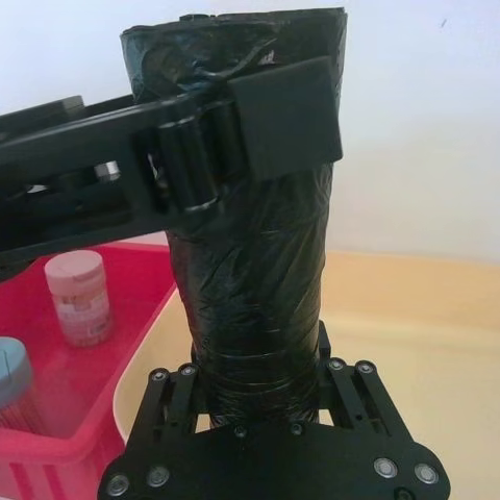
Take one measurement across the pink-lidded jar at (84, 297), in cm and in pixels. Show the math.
Actual size ≈ 4.6 cm
Endpoints: (54, 304), (107, 293)
Apparent size = √((107 − 54)² + (304 − 293)²) = 54 px
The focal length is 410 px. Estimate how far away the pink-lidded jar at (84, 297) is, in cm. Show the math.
Depth = focal length × actual size ÷ apparent size = 410 × 4.6 ÷ 54 = 34.9 cm
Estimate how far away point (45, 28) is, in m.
0.430
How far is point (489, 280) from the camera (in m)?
0.379
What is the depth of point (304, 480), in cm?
9.9
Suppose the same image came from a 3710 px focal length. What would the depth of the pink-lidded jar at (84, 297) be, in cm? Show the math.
Depth = focal length × actual size ÷ apparent size = 3710 × 4.6 ÷ 54 = 316.0 cm
